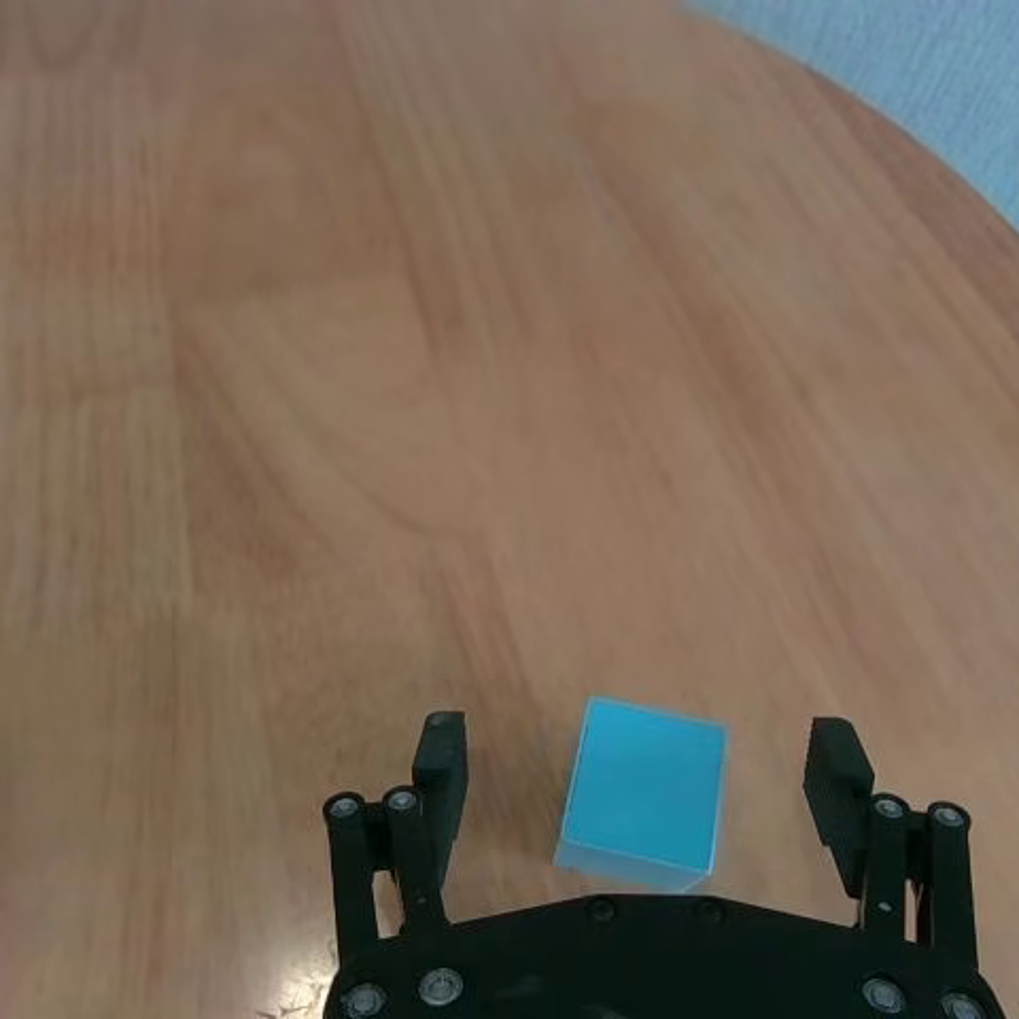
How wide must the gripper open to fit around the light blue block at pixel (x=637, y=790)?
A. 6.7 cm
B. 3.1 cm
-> B
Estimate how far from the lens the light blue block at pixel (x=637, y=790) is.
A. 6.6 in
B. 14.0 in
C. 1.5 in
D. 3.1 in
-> A
